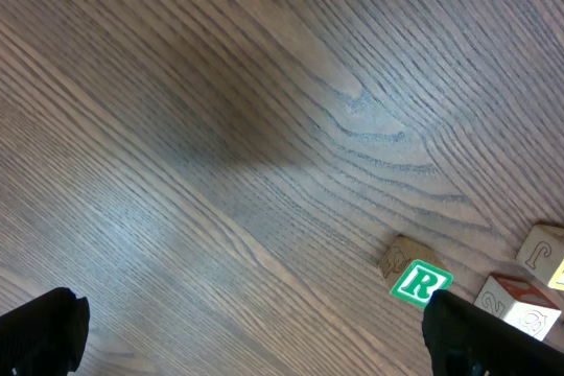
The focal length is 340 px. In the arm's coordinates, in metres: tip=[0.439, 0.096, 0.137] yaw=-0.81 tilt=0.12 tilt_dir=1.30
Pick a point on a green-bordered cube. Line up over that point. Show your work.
Green-bordered cube: pixel (415, 273)
Going straight down, the gripper lands at: (256, 165)
Error right in the picture: about 0.103 m
Error up in the picture: about -0.058 m
Picture right, in the arm's axes = (cos(yaw), sin(yaw)) = (cos(-0.81), sin(-0.81)) = (0.689, -0.724)
Picture up, in the arm's axes = (-sin(yaw), cos(yaw)) = (0.724, 0.689)
Move = error right * picture right + error up * picture up = 0.103 * (0.689, -0.724) + (-0.058) * (0.724, 0.689) = (0.029, -0.115) m
Target = tip + move = (0.439, 0.096) + (0.029, -0.115) = (0.468, -0.019) m
Length of the move = sqrt(0.029^2 + (-0.115)^2) = 0.119 m
Lined up before the move (within 0.02 m)? 0.119 >= 0.02, so no
